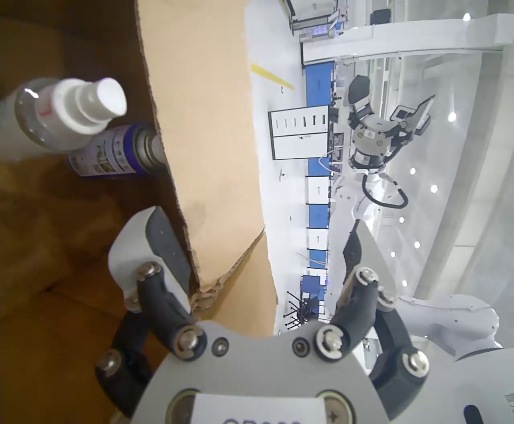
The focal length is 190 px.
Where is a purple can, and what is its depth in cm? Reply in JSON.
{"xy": [109, 151], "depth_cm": 14.6}
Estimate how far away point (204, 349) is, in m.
0.059
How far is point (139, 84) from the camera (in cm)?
18.2
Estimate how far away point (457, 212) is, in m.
4.290
